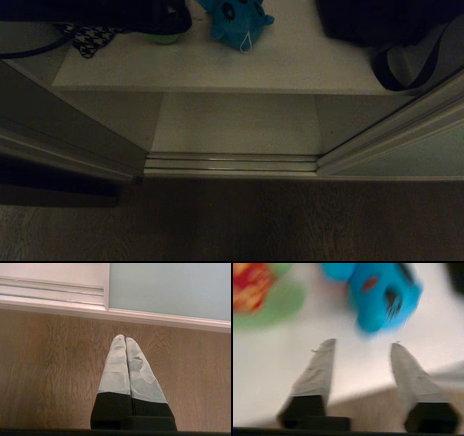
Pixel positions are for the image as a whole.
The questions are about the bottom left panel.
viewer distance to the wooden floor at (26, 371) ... 62.0 centimetres
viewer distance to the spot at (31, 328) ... 65.2 centimetres
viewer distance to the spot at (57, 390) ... 61.8 centimetres
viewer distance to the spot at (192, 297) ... 47.9 centimetres
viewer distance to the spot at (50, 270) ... 62.2 centimetres
